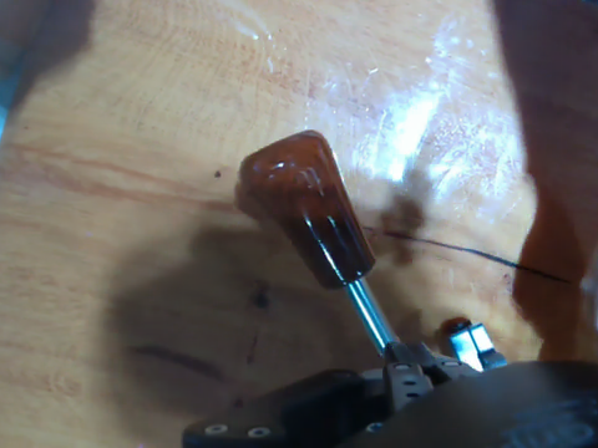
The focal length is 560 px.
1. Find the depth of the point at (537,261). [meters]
0.359 meters.
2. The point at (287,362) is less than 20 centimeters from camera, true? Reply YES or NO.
NO.
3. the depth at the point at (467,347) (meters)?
0.352 meters.
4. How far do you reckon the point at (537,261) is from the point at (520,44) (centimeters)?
13.7 centimeters.
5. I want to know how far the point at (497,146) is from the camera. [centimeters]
35.3 centimeters.
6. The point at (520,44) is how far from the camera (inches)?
13.6 inches.
